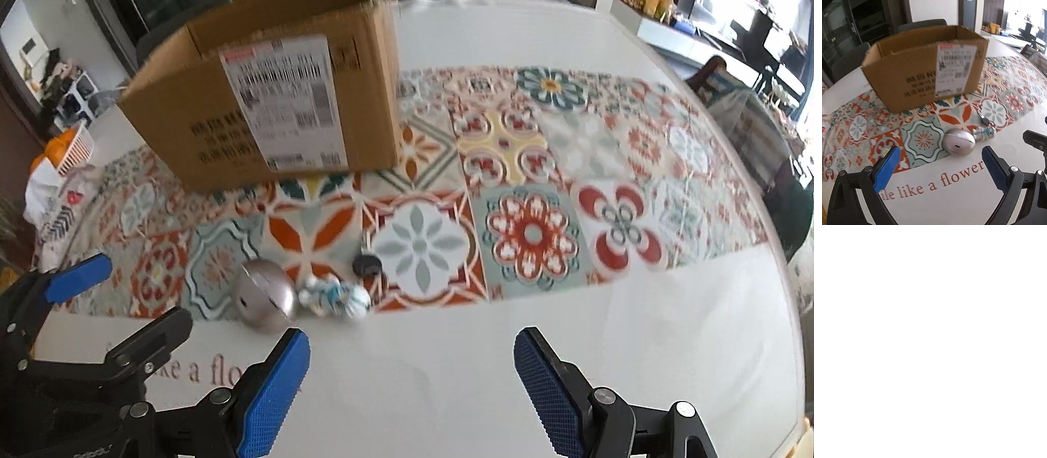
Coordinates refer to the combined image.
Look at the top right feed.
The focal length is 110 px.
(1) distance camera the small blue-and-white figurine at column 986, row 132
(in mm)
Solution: Around 189 mm.
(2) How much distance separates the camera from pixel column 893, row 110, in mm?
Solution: Close to 245 mm.
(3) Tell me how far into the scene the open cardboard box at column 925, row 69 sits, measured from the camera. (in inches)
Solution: Around 7.0 in.
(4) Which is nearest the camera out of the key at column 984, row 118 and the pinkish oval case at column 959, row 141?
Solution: The pinkish oval case is nearer.
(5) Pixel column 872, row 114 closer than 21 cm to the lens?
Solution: nope
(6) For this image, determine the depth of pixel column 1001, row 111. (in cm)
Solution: Maybe 23.6 cm.
